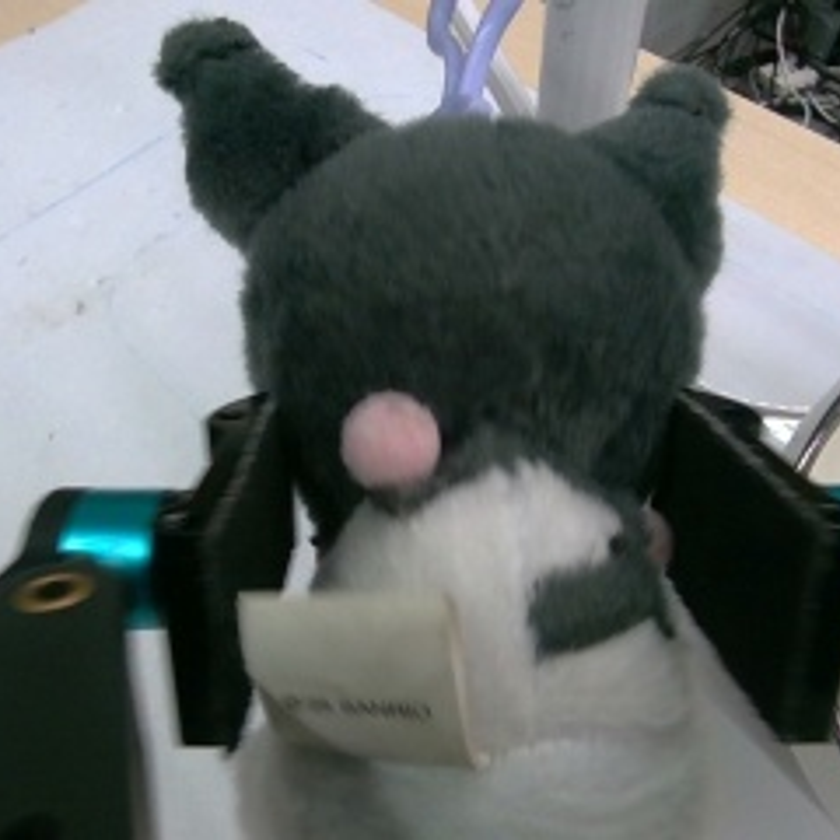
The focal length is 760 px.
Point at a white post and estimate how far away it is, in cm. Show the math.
Position in the image: (589, 50)
Endpoints: (545, 59), (636, 67)
Size in the image = √((636 − 545)² + (67 − 59)²) = 91 px
Actual size ≈ 1.9 cm
Distance = focal length × actual size / size in the image = 760 × 1.9 / 91 = 15.9 cm
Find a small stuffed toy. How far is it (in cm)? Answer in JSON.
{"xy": [481, 253], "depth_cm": 8.4}
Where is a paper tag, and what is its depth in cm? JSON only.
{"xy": [351, 652], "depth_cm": 7.1}
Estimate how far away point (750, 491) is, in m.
0.082
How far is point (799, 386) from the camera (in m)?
0.247
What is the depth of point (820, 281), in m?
0.268
